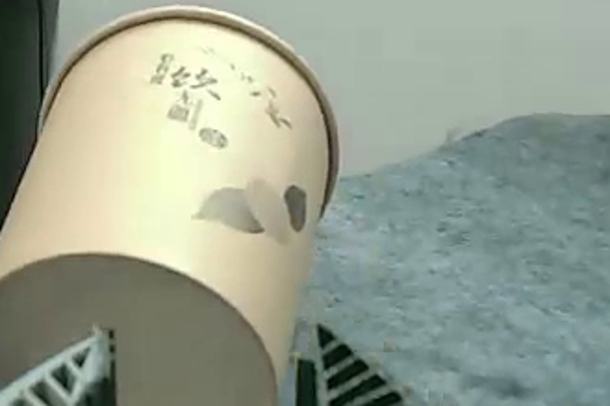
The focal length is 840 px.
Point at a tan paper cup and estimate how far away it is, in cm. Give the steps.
Position in the image: (175, 190)
Edges: (15, 200), (296, 299)
Apparent span = √((296 - 15)² + (299 - 200)²) = 298 px
Actual span ≈ 5.1 cm
Depth = focal length · actual span / apparent span = 840 · 5.1 / 298 = 14.4 cm
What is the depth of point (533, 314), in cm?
20.0
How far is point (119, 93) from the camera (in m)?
0.153
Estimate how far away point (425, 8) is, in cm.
40.6
